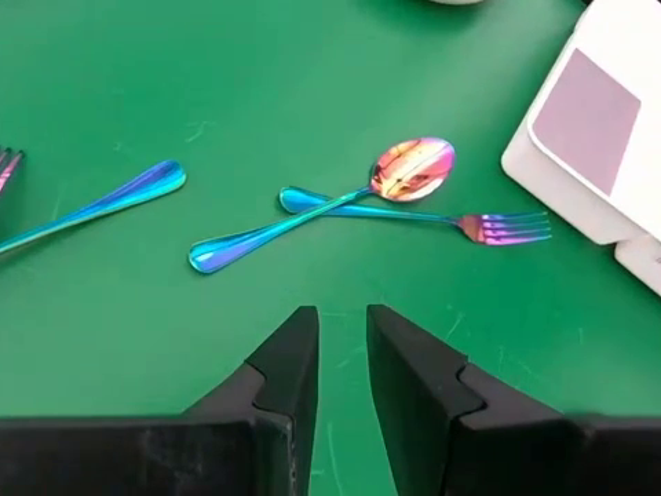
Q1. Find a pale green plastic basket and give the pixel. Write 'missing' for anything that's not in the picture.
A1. missing

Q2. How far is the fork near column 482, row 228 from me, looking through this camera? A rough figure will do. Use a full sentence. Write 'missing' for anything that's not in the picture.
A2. The photo places the fork near column 482, row 228 at a depth of 35 cm.

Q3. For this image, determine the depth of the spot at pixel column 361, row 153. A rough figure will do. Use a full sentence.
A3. Measured from the camera, the spot at pixel column 361, row 153 is 33 cm away.

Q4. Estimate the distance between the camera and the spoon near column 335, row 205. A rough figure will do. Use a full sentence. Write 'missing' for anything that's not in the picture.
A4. The spoon near column 335, row 205 has a depth from the camera of 31 cm.

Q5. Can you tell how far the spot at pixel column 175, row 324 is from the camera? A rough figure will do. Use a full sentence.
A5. Seen from the camera, the spot at pixel column 175, row 324 lies at a depth of 24 cm.

